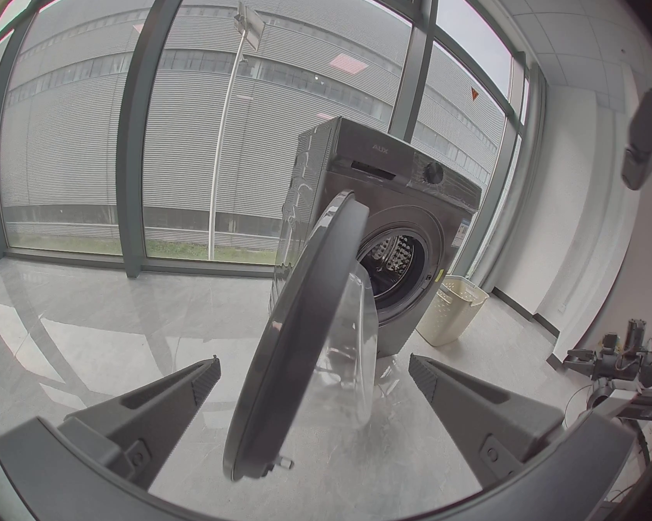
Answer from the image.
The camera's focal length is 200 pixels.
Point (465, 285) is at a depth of 120 cm.
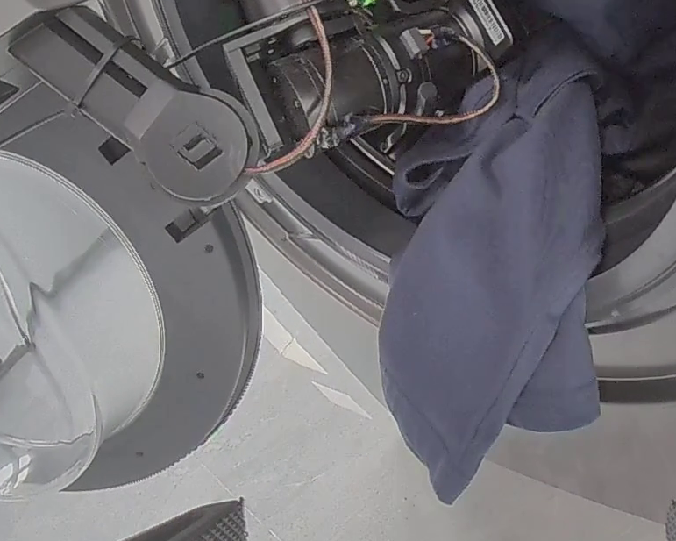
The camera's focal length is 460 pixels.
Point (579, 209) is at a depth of 20 cm.
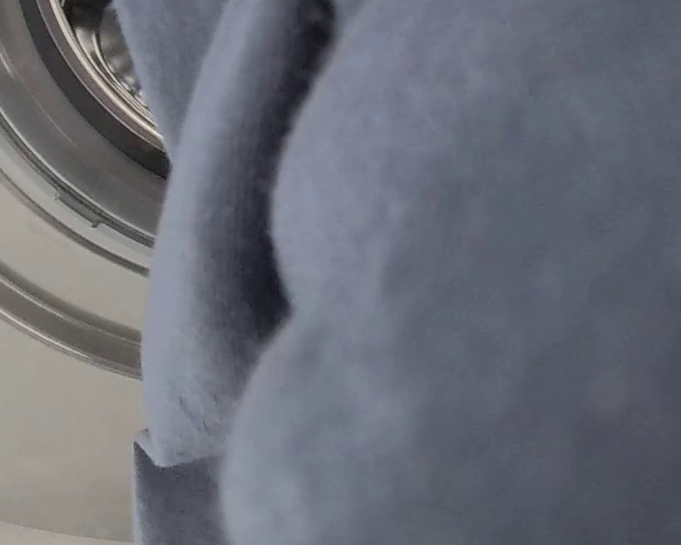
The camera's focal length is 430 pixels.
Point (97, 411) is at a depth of 23 cm.
